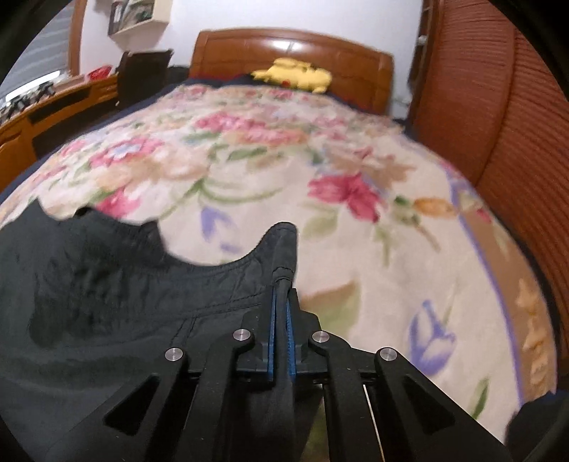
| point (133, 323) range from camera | 6 in |
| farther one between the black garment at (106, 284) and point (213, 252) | point (213, 252) |
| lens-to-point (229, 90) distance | 40 in |
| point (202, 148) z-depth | 17 in |
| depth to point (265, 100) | 39 in |
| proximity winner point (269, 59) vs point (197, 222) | point (197, 222) |
